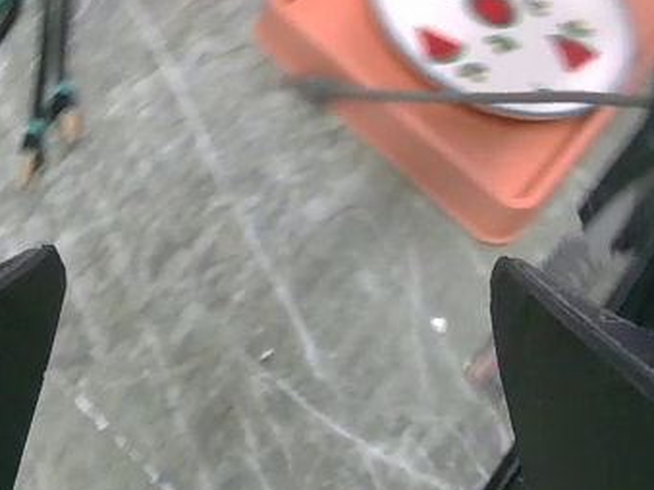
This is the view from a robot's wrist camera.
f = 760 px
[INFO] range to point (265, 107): 49.6 cm
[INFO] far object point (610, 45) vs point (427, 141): point (610, 45)
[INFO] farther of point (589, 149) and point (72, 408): point (589, 149)
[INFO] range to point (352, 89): 48.3 cm
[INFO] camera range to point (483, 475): 42.5 cm
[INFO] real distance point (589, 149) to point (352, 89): 18.8 cm
